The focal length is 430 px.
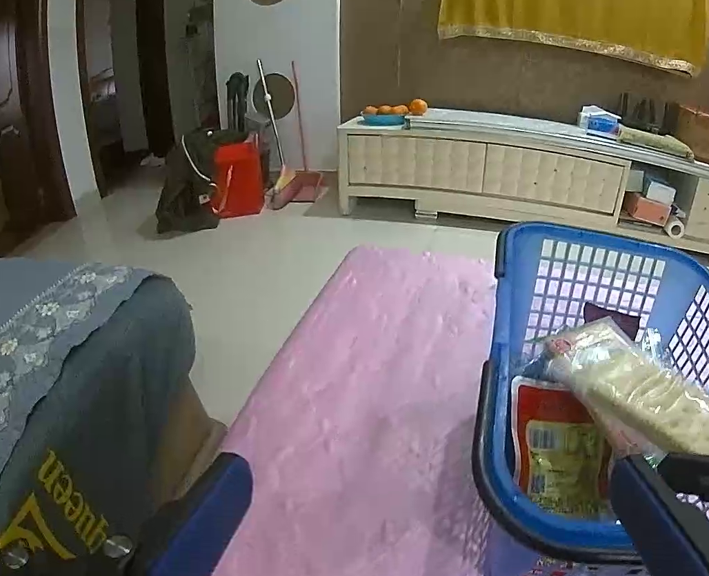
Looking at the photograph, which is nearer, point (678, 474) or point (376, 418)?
point (678, 474)

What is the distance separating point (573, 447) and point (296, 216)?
1665mm

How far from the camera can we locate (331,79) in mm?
1807

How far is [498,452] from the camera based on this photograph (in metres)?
0.139

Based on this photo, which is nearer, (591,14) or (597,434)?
(597,434)

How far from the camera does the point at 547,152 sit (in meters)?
1.386

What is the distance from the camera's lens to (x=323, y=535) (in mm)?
234

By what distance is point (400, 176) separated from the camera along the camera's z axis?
162.0 cm

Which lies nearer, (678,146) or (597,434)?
(597,434)

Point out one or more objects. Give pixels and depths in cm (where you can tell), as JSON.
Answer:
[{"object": "pink tablecloth", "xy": [353, 420], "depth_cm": 31.7}, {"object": "clear-wrapped cracker pack", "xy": [643, 392]}, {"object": "blue plastic basket", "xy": [484, 420], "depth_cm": 15.4}, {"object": "blue-grey covered seat", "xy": [43, 385]}]

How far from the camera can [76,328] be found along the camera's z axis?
1.517 ft

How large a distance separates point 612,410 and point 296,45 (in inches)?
79.83

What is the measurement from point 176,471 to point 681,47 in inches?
84.86

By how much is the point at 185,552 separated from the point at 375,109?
1.718m

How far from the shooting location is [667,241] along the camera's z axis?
1.376m

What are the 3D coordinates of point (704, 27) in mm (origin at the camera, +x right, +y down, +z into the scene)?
(1369, -1180, 1058)

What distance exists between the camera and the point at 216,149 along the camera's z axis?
168.8 cm

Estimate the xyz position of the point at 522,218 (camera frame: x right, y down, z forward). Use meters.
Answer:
(0.648, -0.285, 1.556)
